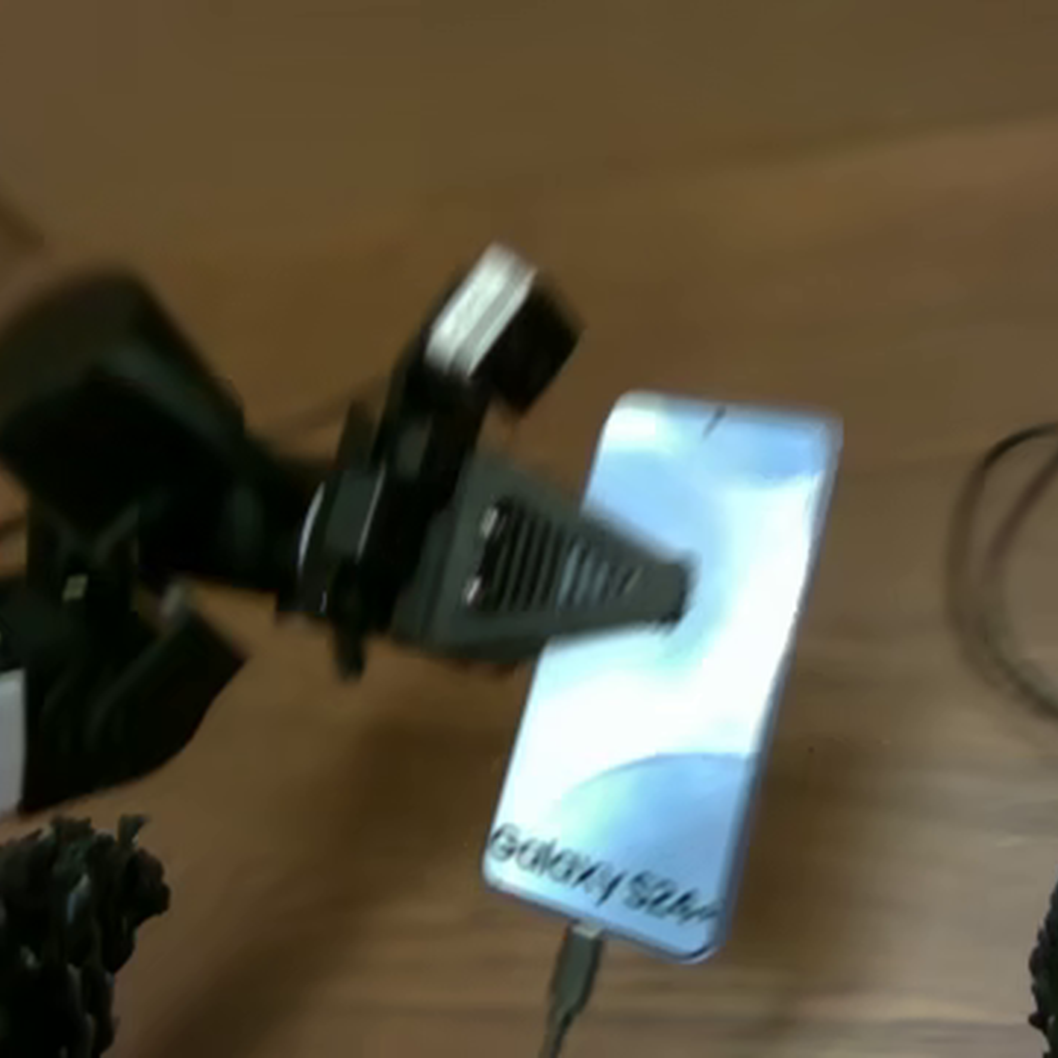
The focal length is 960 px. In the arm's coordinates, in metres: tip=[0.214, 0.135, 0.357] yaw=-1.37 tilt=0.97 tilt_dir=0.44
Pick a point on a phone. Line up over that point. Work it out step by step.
Phone: at (645, 733)
Spot straight below the gripper: (883, 1009)
Offset right in the picture ~ -0.044 m
Offset up in the picture ~ 0.066 m
Picture right, in the arm's axes = (cos(yaw), sin(yaw)) = (cos(-1.37), sin(-1.37)) = (0.199, -0.980)
Picture up, in the arm's axes = (-sin(yaw), cos(yaw)) = (0.980, 0.199)
Move = offset right * picture right + offset up * picture up = -0.044 * (0.199, -0.980) + 0.066 * (0.980, 0.199) = (0.056, 0.056) m
New position = tip + move = (0.214, 0.135) + (0.056, 0.056) = (0.270, 0.191) m
Length of the move = sqrt(0.056**2 + 0.056**2) = 0.079 m
Lined up already (within 0.02 m)? 0.079 >= 0.02, so no
